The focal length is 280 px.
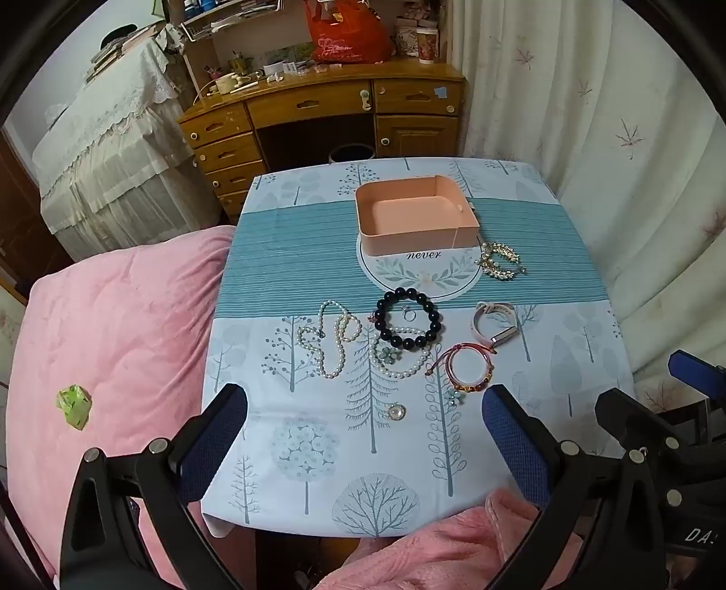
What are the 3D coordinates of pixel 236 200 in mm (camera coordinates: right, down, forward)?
(-653, -497, 1290)

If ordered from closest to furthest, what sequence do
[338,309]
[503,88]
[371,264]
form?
[338,309] → [371,264] → [503,88]

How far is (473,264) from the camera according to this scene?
406 millimetres

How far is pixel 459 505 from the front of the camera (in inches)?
9.54

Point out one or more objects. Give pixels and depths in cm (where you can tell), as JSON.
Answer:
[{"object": "tree-print cloth", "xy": [318, 454], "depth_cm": 29.0}, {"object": "pearl necklace", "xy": [329, 341]}, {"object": "round pendant", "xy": [396, 412], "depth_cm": 30.5}, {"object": "flower", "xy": [388, 355], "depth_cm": 33.8}, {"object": "wooden desk", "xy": [327, 109], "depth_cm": 90.6}, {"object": "black bead bracelet", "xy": [409, 320]}]

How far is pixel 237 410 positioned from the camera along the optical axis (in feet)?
0.32

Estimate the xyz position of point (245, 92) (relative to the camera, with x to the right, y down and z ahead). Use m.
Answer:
(-0.466, -0.819, 0.833)

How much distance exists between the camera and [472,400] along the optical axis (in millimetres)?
306

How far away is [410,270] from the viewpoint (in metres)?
0.41

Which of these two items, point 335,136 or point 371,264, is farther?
point 335,136

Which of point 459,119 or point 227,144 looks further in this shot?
point 227,144

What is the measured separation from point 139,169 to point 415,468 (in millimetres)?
1507

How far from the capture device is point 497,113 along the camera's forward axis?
23.96 inches

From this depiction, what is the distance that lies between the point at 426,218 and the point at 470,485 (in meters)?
0.41

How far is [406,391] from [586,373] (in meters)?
0.27

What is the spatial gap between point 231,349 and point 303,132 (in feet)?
4.40

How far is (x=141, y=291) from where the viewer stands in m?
0.61

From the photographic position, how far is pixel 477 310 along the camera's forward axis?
348 millimetres
